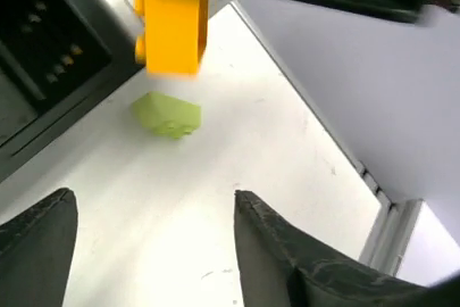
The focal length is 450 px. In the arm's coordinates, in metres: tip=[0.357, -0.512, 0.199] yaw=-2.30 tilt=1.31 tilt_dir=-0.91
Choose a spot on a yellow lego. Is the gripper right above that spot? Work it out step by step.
Yellow lego: at (174, 8)
Going straight down, the gripper lands at: (11, 257)
Error right in the picture ≈ -0.003 m
Error up in the picture ≈ 0.065 m
Picture right, in the arm's axes = (cos(yaw), sin(yaw)) = (cos(-2.30), sin(-2.30)) = (-0.666, -0.746)
Picture up, in the arm's axes = (-sin(yaw), cos(yaw)) = (0.746, -0.666)
Move = error right · picture right + error up · picture up = -0.003 · (-0.666, -0.746) + 0.065 · (0.746, -0.666) = (0.050, -0.041) m
Goal = tip + move = (0.357, -0.512) + (0.050, -0.041) = (0.407, -0.553) m
Distance to move = √(0.050² + (-0.041)²) = 0.065 m
Lined up (within 0.02 m)? 0.065 ≥ 0.02, so no
